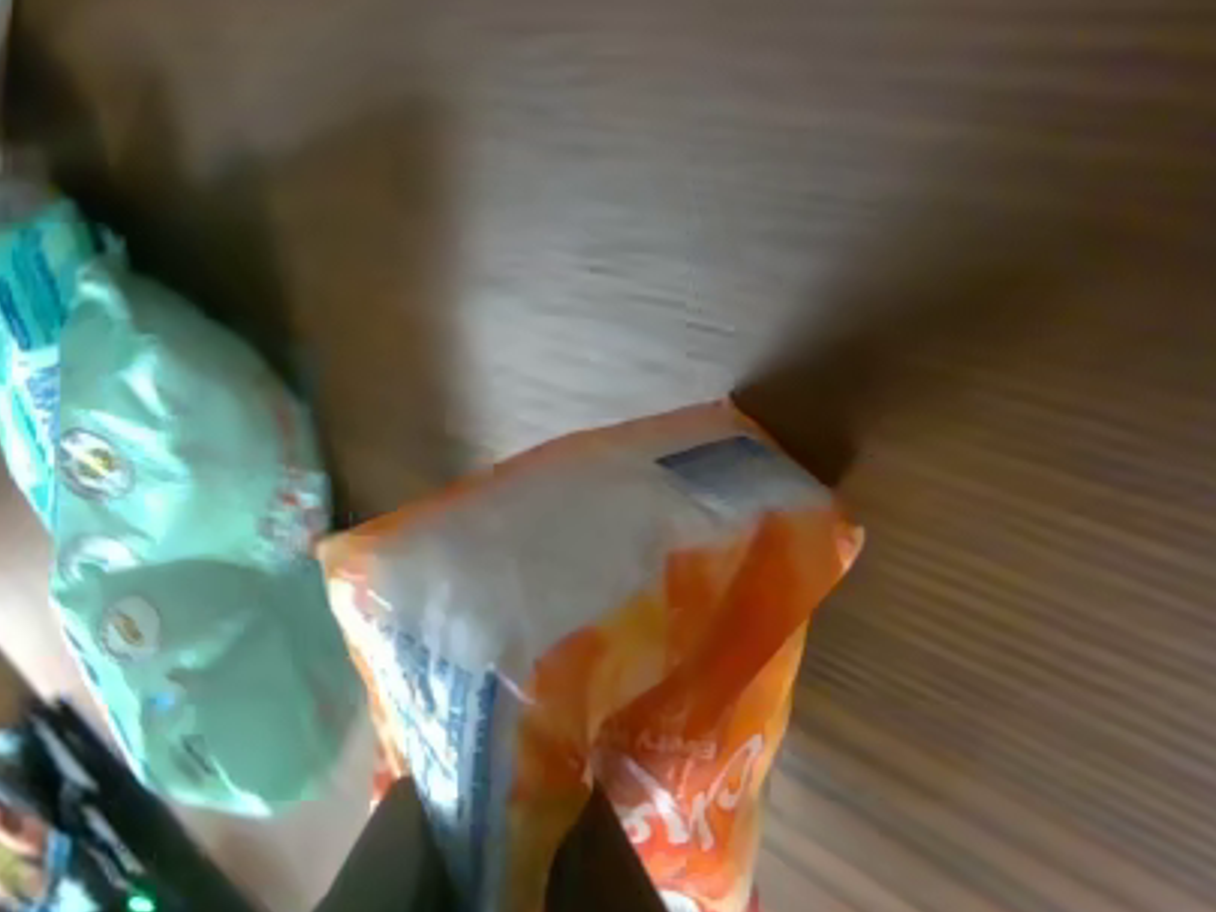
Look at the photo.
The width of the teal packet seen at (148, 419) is 4.9 centimetres.
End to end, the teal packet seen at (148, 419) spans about 12.5 centimetres.
